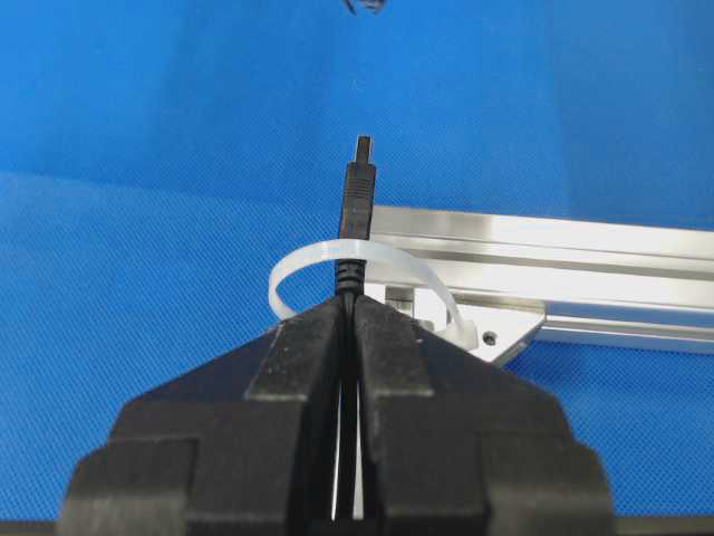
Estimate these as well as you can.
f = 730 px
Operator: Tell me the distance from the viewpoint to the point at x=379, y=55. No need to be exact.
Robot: Close to 29 cm.
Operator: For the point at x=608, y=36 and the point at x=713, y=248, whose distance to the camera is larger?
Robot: The point at x=608, y=36, it's more distant.
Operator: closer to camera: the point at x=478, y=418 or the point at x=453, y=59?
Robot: The point at x=478, y=418 is nearer.
